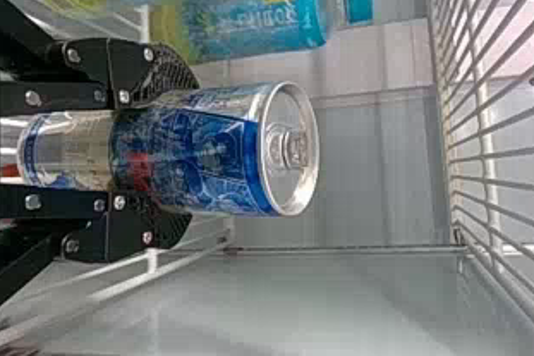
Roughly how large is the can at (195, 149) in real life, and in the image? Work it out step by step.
Actual span ≈ 13.6 cm
Endpoints: (19, 149), (318, 149)
Apparent span = 318 - 19 = 299 px
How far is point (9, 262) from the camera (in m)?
0.10
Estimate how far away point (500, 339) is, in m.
0.19
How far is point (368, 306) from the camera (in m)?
0.25
